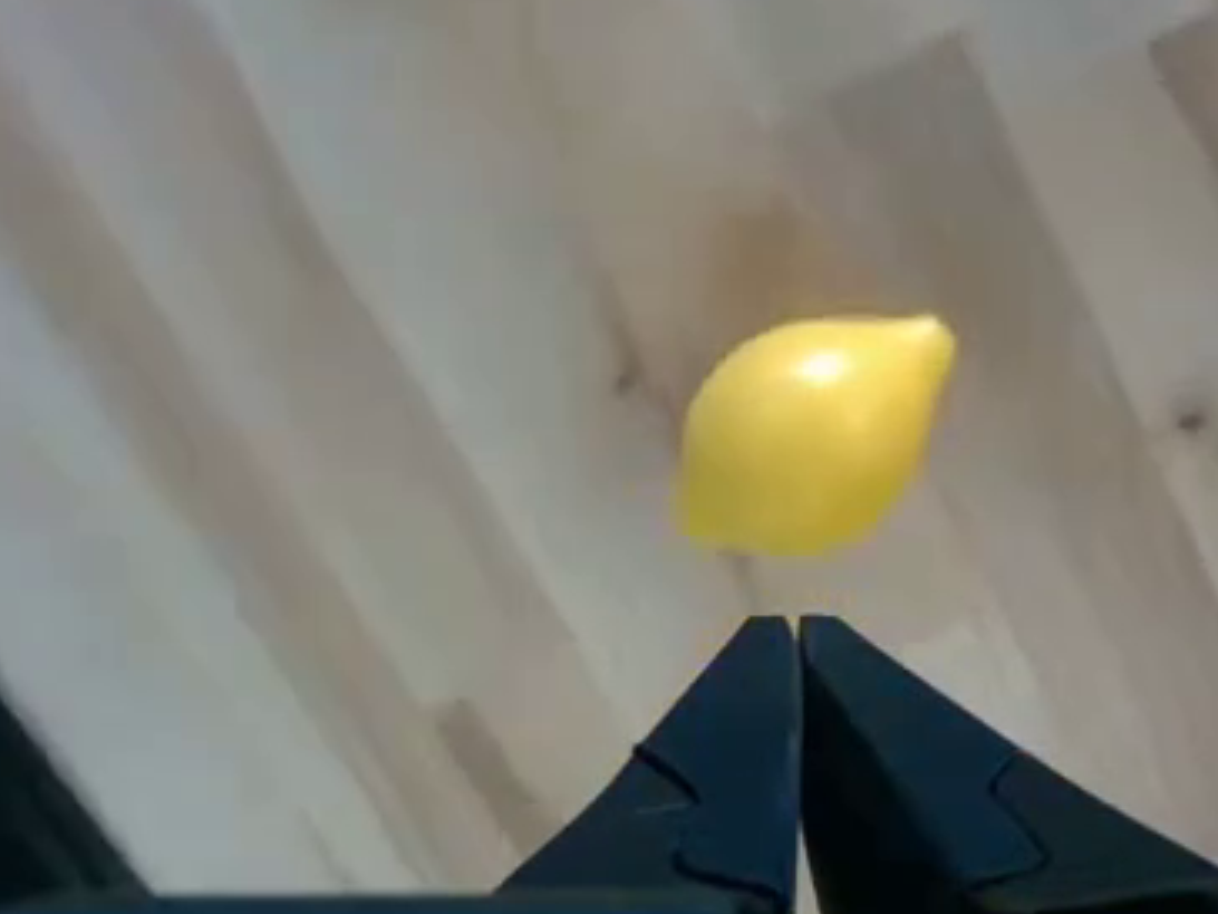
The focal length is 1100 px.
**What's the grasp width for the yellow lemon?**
4.7 centimetres

